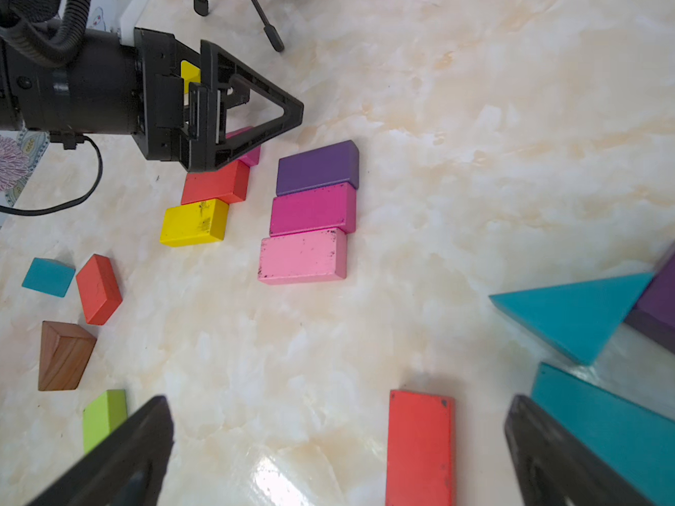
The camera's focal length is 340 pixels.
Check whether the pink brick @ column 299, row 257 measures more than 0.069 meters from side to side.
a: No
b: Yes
a
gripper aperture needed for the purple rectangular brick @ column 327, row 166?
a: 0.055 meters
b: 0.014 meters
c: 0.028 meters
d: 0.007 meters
c
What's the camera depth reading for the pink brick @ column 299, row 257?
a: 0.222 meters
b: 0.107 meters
a
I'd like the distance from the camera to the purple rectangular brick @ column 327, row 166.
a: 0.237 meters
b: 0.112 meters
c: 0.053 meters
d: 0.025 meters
a
